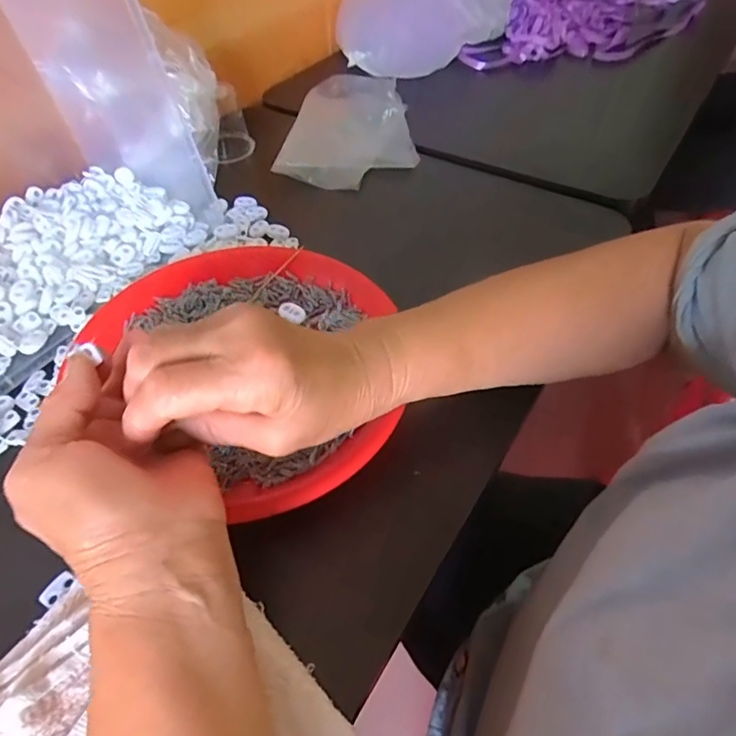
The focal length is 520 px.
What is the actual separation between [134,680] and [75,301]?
32.4 centimetres

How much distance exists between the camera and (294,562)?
32.1 centimetres

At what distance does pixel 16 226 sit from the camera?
451mm

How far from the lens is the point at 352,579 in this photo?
1.043 feet

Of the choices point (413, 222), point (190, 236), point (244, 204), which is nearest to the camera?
point (190, 236)

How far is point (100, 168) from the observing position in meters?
0.505

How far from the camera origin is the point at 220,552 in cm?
22.4

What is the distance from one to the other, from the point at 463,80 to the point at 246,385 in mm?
723

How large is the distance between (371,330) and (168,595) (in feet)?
0.532

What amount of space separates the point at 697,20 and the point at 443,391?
36.08 inches

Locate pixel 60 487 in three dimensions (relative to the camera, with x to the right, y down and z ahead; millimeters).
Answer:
(-123, 48, 210)

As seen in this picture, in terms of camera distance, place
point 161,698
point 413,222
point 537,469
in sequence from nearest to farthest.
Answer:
1. point 161,698
2. point 413,222
3. point 537,469

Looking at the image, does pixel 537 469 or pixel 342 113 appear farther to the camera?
pixel 537 469

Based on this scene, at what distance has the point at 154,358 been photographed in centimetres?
23.4

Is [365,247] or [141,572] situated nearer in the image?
[141,572]

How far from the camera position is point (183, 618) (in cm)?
19.9

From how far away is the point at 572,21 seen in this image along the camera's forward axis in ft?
2.660

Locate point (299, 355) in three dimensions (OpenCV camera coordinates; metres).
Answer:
(-0.031, -0.006, 0.239)

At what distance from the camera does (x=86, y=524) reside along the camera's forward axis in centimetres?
20.4

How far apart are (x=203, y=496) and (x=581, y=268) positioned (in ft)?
0.859

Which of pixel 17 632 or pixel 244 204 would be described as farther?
pixel 244 204

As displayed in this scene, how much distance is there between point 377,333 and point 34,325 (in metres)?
0.283

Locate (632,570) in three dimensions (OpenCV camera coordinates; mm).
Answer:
(122, 93, 241)
